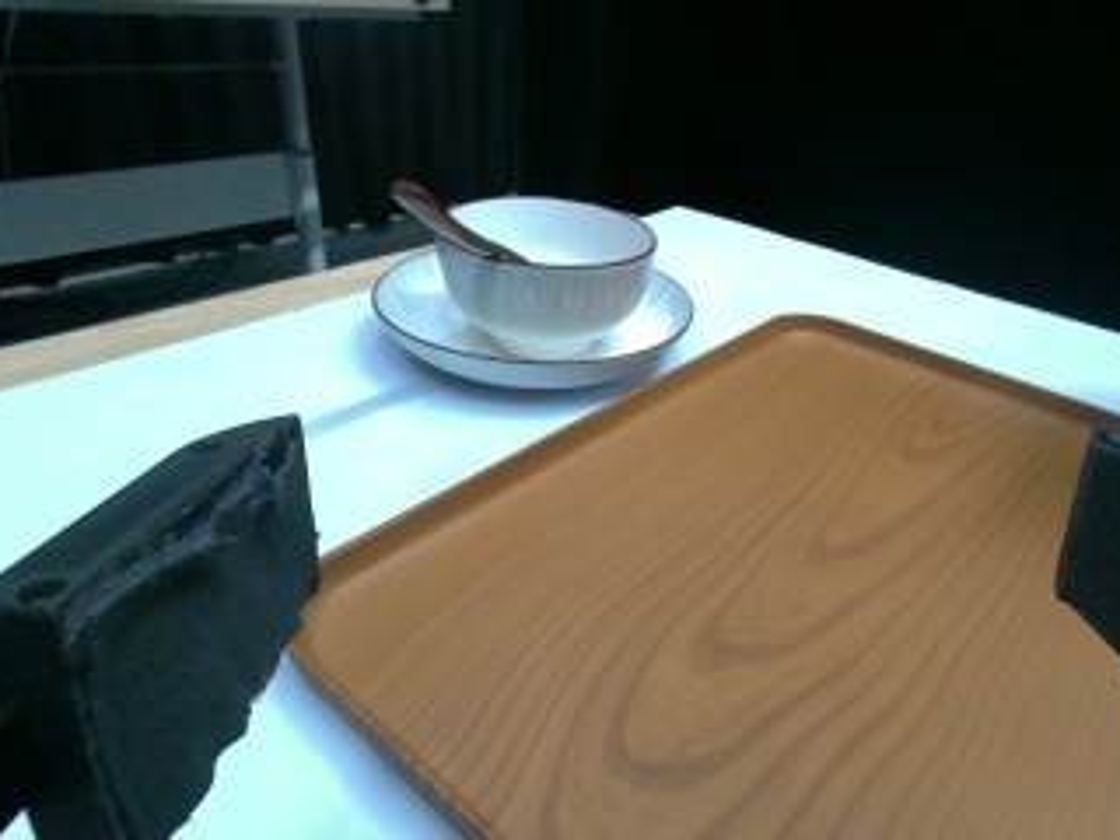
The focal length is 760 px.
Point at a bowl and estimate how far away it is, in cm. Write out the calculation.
Location: (547, 306)
Edge pixels: (442, 261), (642, 295)
Apparent size = √((642 − 442)² + (295 − 261)²) = 203 px
Real size ≈ 10.2 cm
Distance = focal length × real size ÷ apparent size = 760 × 10.2 ÷ 203 = 38.2 cm
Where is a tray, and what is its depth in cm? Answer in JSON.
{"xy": [712, 631], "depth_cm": 25.6}
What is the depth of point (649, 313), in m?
0.46
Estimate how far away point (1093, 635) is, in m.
0.27
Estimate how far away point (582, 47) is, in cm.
150.3
